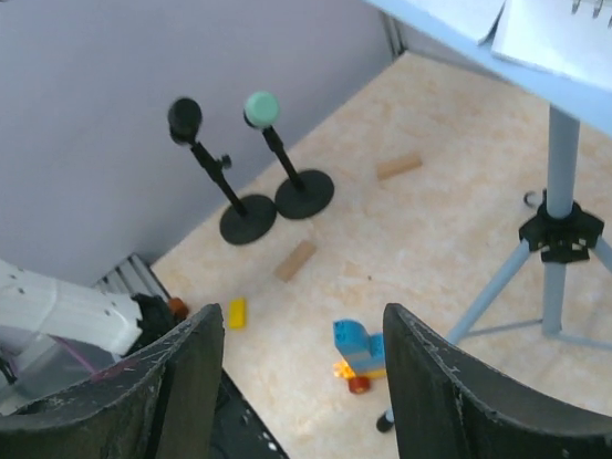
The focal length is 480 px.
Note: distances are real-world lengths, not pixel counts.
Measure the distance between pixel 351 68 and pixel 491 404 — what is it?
41.54 inches

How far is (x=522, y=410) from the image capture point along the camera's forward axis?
0.221 ft

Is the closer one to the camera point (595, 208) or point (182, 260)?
point (595, 208)

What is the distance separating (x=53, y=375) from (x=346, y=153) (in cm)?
65.6

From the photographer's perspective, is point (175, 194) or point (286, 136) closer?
point (175, 194)

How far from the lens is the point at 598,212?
2.135 feet

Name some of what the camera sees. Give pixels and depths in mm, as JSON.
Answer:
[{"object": "black microphone", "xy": [185, 118], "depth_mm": 612}, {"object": "mint-green microphone", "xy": [260, 108], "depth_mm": 611}]

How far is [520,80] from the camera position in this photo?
20.1 centimetres

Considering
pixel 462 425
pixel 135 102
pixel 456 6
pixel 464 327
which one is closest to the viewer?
pixel 462 425

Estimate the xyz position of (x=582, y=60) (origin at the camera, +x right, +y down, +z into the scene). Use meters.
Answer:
(0.106, -0.065, 0.181)

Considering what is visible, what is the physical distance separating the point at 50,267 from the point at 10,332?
0.476 feet

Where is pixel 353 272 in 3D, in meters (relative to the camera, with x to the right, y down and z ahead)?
(0.073, 0.067, 0.735)

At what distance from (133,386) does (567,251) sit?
379 millimetres

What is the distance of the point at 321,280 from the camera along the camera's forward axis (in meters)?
0.749

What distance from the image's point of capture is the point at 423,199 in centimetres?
77.5

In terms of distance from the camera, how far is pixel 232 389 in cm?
68.2

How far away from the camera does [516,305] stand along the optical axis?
2.004 ft

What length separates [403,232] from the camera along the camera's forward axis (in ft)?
2.458
